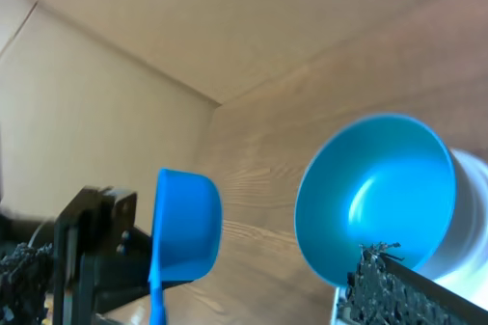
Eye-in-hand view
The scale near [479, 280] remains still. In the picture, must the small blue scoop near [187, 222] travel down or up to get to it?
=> down
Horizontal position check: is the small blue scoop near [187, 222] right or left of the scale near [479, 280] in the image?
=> left
